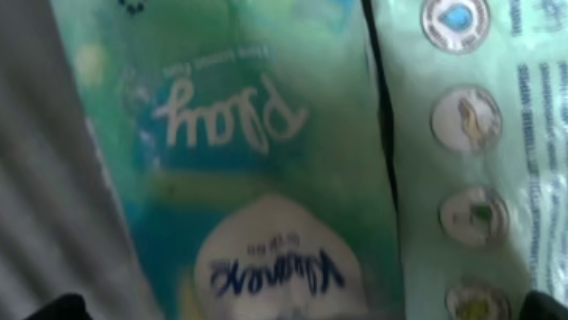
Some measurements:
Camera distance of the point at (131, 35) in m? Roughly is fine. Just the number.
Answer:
0.09
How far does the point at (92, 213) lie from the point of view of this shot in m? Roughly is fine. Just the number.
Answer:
0.12
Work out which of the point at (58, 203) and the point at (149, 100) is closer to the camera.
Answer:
point at (149, 100)
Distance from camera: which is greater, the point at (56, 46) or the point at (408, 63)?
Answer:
point at (56, 46)
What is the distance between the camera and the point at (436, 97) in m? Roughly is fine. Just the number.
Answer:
0.09
